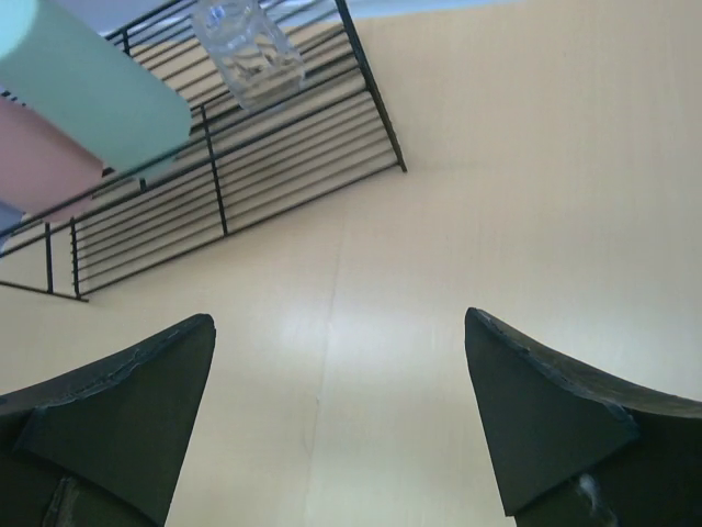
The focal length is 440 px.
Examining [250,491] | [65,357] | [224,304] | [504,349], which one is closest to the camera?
[504,349]

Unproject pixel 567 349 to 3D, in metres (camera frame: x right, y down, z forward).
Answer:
(0.182, 0.070, 0.366)

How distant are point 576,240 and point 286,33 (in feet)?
1.406

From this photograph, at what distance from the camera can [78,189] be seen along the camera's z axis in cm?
36.9

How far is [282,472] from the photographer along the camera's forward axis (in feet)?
1.340

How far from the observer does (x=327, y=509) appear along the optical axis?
0.388 metres

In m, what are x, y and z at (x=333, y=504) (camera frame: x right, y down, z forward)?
(-0.017, 0.214, 0.388)

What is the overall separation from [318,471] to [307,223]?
0.247 metres

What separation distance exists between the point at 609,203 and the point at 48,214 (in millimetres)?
485

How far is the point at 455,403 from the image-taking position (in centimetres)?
38.1

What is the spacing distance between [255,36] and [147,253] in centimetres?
31.5

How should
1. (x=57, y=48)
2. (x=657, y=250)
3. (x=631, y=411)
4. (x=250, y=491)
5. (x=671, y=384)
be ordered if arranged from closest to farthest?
(x=631, y=411), (x=57, y=48), (x=671, y=384), (x=657, y=250), (x=250, y=491)

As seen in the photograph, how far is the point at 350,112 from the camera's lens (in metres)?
0.491

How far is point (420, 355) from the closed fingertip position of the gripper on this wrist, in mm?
267

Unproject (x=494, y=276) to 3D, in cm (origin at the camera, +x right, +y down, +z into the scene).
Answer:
(13.0, 0.9, 39.9)

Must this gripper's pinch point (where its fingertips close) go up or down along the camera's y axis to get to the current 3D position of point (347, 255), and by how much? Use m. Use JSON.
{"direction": "up", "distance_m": 0.031}

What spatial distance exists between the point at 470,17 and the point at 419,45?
0.063 meters

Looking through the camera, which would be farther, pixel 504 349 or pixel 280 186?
pixel 280 186

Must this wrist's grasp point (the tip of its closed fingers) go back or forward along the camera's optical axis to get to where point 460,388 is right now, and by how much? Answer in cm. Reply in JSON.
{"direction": "forward", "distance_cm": 23.4}

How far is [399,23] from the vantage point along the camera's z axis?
50.5 cm

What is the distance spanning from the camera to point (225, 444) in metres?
0.432

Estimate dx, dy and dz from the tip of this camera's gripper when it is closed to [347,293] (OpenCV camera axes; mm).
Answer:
(-1, 8, 287)

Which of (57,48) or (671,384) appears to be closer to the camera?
(57,48)

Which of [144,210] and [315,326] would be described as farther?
[144,210]

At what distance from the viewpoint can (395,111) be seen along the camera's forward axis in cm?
47.3

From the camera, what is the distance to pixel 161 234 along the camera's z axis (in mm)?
522

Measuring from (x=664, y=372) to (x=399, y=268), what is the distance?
0.235 meters
